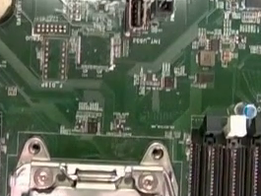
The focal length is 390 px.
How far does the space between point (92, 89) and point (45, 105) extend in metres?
0.023

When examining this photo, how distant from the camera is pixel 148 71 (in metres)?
0.184

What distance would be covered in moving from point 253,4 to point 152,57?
53mm

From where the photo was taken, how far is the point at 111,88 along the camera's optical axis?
7.12 inches

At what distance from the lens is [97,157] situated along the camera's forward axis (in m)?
0.179

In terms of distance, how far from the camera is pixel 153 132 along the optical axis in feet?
0.602

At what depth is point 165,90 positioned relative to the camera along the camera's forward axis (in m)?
0.185

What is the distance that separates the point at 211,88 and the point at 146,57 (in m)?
0.033

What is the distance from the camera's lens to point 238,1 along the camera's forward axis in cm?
19.2

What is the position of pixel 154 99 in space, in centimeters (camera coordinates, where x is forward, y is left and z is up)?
(18.4, -1.0, -0.1)

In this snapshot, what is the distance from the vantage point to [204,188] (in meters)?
0.184

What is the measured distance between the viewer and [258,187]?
7.31 inches

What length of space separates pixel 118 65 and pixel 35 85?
4.0cm

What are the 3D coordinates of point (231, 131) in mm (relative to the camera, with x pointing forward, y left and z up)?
(170, -41, -14)

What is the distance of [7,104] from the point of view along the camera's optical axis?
0.567 feet

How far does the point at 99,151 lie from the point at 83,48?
0.156 ft

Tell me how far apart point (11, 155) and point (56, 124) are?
2.5 cm

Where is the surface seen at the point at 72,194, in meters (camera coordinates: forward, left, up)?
(0.170, 0.025, -0.042)
